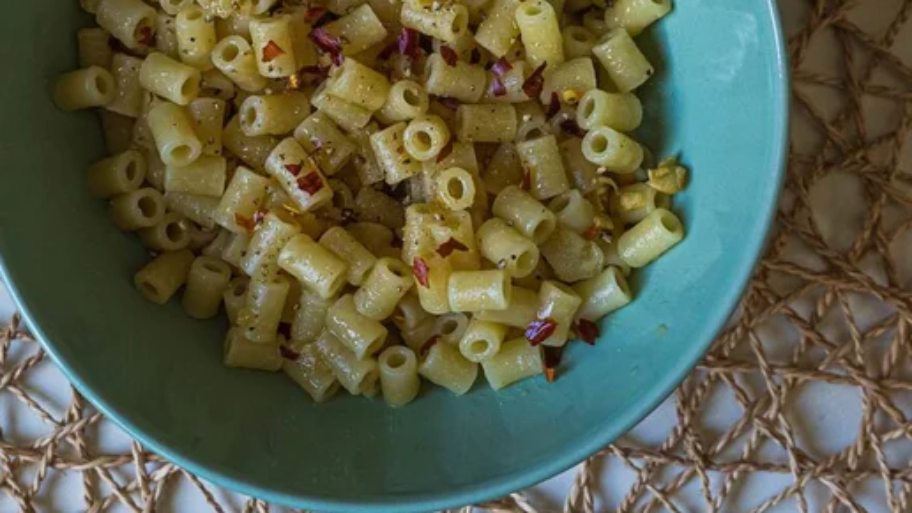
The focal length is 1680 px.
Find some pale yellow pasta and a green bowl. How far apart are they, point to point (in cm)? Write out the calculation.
Pale yellow pasta: at (299, 176), depth ≈ 34.3 cm
Green bowl: at (683, 107), depth ≈ 34.6 cm
Difference in the image plane ≈ 8.0 cm
Depth difference = 34.6 − 34.3 = 0.3 cm
Straight-line distance = √(difference in the image plane² + depth difference²) = √(8.0² + 0.3²) = 8.0 cm
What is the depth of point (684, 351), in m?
0.322
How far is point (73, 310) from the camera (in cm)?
33.8
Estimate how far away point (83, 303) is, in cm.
34.1
